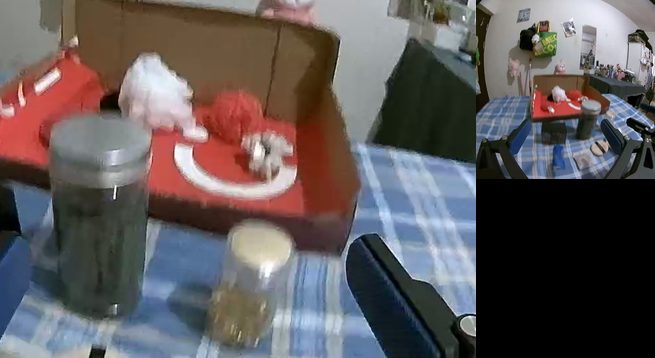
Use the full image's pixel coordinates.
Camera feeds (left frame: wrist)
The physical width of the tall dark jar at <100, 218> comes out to 0.055 m.
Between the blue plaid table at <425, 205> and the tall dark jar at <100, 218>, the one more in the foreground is the tall dark jar.
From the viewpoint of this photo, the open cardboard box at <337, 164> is 0.372 m away.
